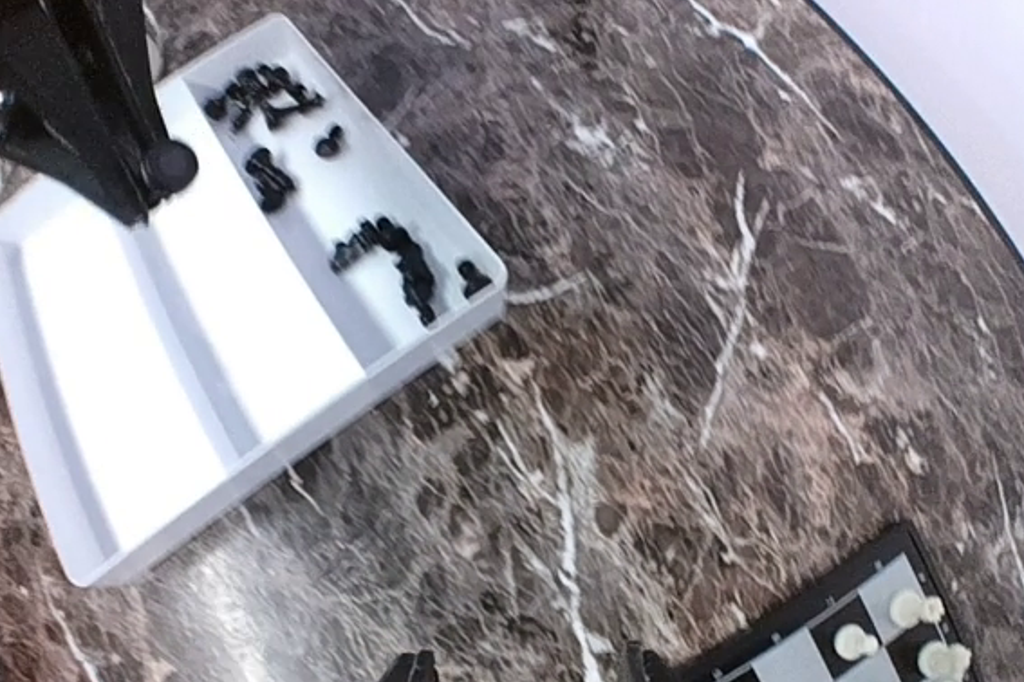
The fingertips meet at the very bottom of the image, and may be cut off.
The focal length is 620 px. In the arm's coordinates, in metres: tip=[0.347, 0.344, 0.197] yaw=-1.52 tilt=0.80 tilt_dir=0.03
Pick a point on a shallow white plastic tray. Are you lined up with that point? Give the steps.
Shallow white plastic tray: pixel (183, 354)
Where the gripper would land if lowered vertically: (519, 619)
Gap right in the image ≈ -0.185 m
Gap up in the image ≈ 0.129 m
Image right, in the arm's axes = (cos(yaw), sin(yaw)) = (cos(-1.52), sin(-1.52)) = (0.051, -0.999)
Image up, in the arm's axes = (-sin(yaw), cos(yaw)) = (0.999, 0.051)
Move = gap right × image right + gap up × image up = -0.185 × (0.051, -0.999) + 0.129 × (0.999, 0.051) = (0.119, 0.191) m
Target = tip + move = (0.347, 0.344) + (0.119, 0.191) = (0.466, 0.535) m
Length of the move = √(0.119² + 0.191²) = 0.225 m
Lined up (within 0.02 m)? 0.225 ≥ 0.02, so no
